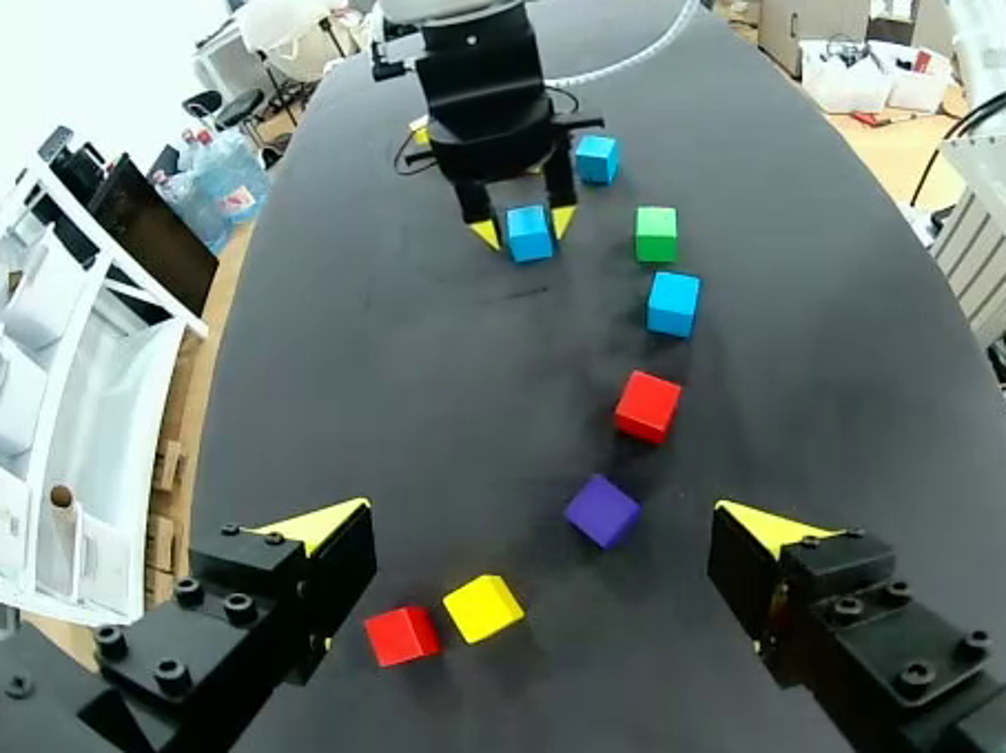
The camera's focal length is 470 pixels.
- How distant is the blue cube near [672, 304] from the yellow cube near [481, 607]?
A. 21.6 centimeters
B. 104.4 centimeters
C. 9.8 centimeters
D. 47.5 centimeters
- A
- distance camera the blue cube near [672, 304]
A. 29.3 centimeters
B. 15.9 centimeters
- A
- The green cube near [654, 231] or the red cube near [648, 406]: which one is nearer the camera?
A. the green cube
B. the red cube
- B
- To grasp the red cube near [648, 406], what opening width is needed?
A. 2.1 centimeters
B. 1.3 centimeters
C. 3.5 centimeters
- C
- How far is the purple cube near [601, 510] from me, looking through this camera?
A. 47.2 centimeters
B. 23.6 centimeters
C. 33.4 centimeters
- B
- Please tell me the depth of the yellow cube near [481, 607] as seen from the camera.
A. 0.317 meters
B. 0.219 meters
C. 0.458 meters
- B
